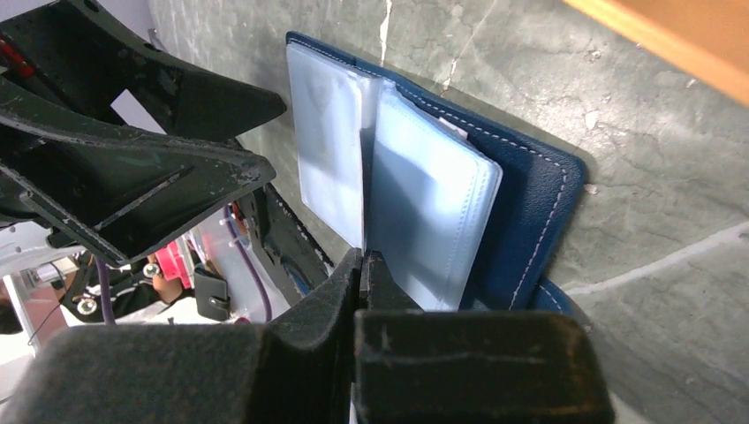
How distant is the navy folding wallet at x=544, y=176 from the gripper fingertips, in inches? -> Roughly 2.9 inches
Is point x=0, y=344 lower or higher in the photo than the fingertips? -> Lower
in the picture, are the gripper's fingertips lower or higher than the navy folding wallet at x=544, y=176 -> Lower
